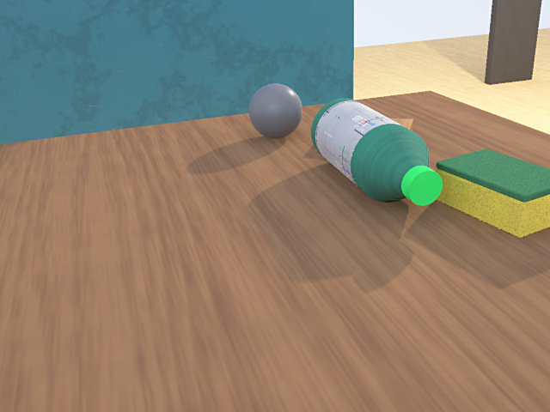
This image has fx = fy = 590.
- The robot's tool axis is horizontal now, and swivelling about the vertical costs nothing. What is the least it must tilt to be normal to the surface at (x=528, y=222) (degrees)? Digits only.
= 0
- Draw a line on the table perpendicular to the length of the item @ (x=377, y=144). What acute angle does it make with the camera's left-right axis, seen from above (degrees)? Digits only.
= 15
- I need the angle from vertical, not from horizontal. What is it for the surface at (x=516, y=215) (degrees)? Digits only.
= 0
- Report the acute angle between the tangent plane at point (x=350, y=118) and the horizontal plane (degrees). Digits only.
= 29
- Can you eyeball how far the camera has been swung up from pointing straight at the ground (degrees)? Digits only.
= 66
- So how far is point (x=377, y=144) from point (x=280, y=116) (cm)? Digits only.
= 22
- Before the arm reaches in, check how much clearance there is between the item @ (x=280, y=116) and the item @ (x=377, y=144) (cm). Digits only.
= 8
